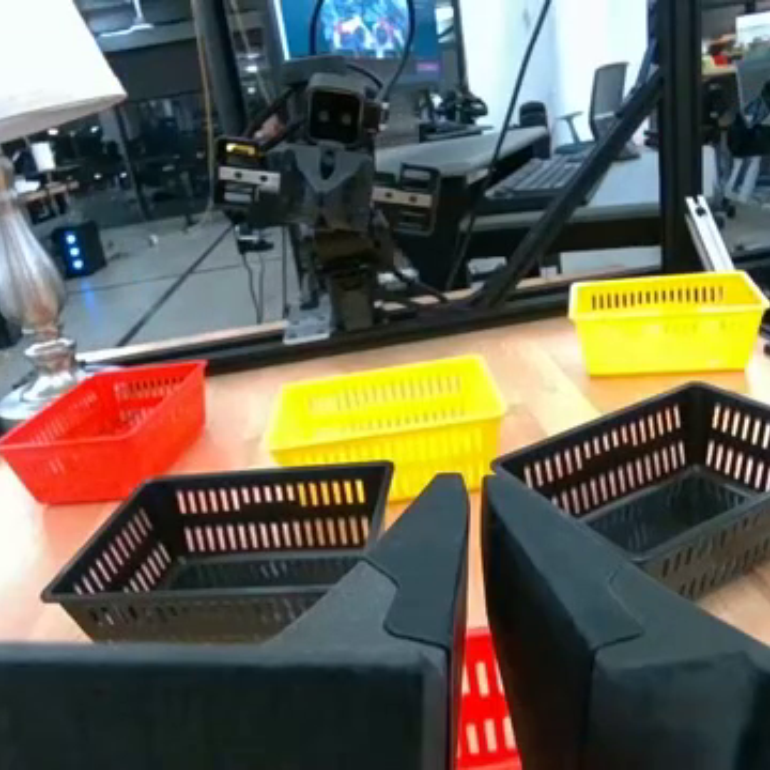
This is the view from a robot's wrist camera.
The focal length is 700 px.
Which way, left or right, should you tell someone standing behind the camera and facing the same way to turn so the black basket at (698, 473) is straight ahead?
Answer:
Right.
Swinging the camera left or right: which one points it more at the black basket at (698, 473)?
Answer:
Right.
